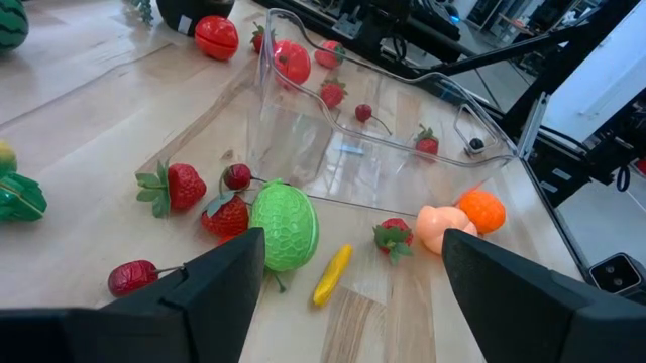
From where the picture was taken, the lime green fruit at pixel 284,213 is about 8.1 inches away.
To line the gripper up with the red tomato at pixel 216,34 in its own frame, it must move 3.5 inches up.
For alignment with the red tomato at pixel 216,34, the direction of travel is left.
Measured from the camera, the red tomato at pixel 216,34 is 13.9 inches away.
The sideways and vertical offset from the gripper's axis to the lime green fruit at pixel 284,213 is 1.4 inches to the left and 1.3 inches down.
